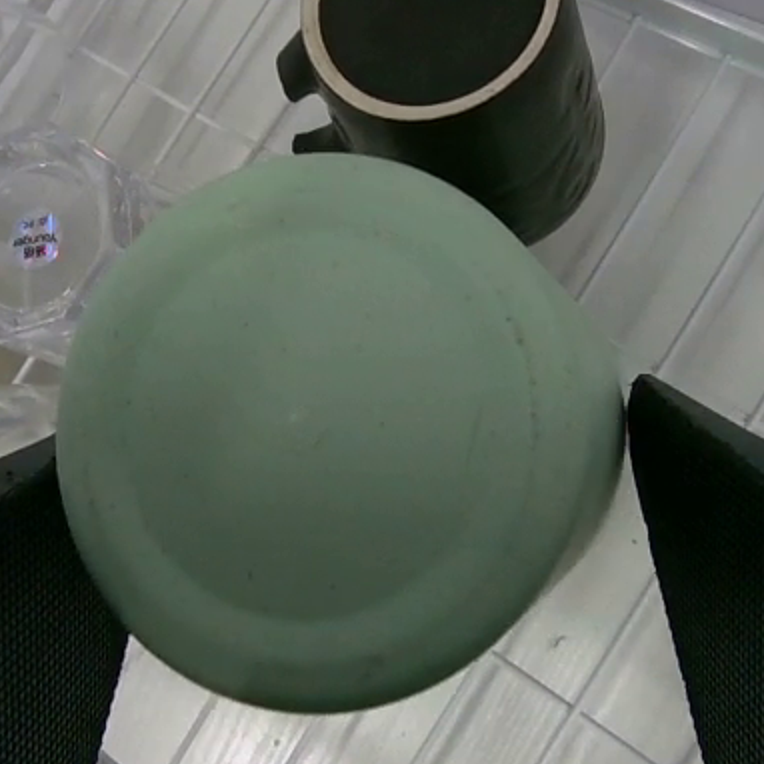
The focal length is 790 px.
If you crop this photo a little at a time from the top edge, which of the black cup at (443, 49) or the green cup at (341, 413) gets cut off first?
The black cup
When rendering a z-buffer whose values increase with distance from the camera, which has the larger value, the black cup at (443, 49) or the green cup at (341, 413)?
The black cup
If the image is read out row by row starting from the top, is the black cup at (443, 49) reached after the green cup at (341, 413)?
No
